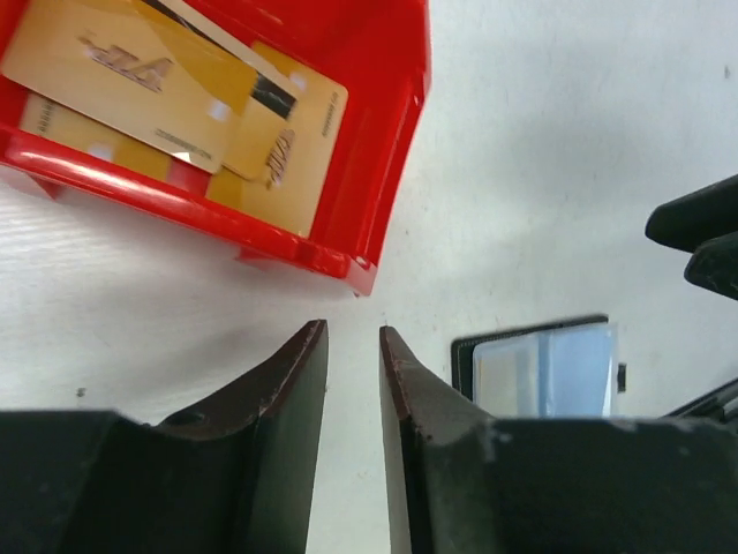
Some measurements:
Of the left or right border of the picture, which does the gold card seen at [47, 118] sit nearer to? left
If the gold card seen at [47, 118] were pushed a little toward the left edge of the frame, would it get farther from the centre? yes
